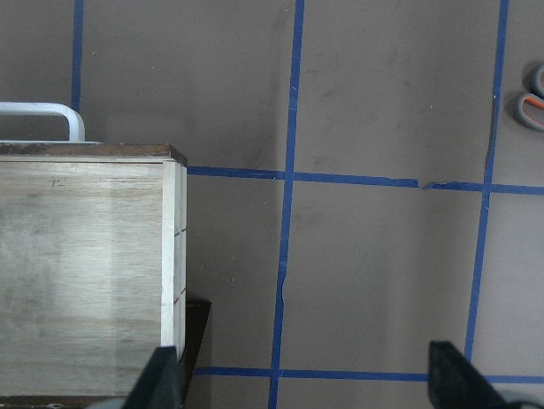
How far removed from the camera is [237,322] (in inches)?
19.26

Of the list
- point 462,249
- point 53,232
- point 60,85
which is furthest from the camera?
point 462,249

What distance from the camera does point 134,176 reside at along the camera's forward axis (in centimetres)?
33.4

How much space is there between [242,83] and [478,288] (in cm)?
37.5

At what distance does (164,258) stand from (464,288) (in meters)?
0.376

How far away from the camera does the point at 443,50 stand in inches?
18.64

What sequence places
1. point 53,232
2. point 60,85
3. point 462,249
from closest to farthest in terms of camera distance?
1. point 53,232
2. point 60,85
3. point 462,249

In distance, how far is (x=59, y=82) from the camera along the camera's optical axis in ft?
1.483

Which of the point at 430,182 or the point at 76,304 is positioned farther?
the point at 430,182

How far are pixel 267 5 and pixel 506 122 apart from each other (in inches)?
12.20

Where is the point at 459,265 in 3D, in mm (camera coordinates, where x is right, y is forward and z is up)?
(227, 499, -73)

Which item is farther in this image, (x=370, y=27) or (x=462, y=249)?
(x=462, y=249)

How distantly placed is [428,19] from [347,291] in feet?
1.082

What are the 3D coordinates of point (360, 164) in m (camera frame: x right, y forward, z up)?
(0.103, 0.480, 0.047)

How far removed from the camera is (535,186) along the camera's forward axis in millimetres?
496

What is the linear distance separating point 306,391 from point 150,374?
1.395 ft

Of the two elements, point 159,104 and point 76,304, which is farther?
point 159,104

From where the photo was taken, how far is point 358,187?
0.483m

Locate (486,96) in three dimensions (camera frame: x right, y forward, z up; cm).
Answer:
(25.1, 48.2, 12.7)

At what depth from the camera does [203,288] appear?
48.3 centimetres

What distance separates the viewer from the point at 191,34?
1.493 feet

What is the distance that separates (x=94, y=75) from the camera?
453mm

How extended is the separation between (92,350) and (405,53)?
445 mm
